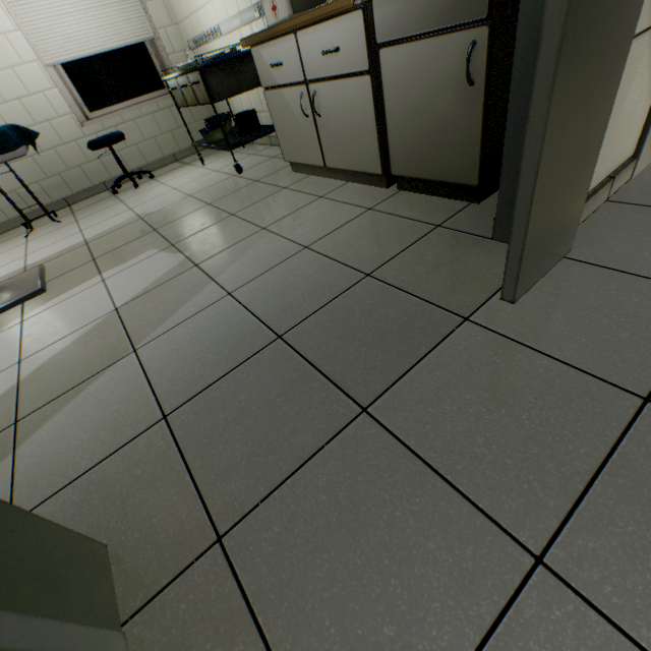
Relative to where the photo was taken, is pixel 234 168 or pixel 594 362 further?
pixel 234 168

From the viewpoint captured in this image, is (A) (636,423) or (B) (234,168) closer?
(A) (636,423)

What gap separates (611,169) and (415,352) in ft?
4.10

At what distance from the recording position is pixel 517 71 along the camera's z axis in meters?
1.05

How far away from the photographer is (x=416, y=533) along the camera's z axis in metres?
0.72

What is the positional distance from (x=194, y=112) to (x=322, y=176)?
10.6ft

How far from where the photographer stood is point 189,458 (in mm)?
1001

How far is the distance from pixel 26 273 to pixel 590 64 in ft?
11.3

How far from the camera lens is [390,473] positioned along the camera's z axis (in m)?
0.83

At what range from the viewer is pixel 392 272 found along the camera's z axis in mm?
1464

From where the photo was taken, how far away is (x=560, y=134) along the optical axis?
84 cm

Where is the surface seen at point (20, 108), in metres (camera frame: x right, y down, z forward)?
(-3.38, -2.41, 3.61)

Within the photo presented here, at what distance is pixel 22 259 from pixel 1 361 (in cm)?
180

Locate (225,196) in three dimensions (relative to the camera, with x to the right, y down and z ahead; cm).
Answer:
(-89, -114, 289)

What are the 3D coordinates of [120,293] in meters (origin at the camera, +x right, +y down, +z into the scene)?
(-1.23, -0.19, 1.96)

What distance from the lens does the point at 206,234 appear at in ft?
7.65

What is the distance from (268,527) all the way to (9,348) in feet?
6.25

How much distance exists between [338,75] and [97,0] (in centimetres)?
376

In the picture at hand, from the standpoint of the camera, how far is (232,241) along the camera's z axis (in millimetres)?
2133

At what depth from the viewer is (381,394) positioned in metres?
1.01

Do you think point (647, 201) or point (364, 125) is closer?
point (647, 201)

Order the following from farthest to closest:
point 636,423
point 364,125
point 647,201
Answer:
point 364,125 > point 647,201 > point 636,423

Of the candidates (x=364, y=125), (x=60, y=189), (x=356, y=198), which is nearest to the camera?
(x=364, y=125)
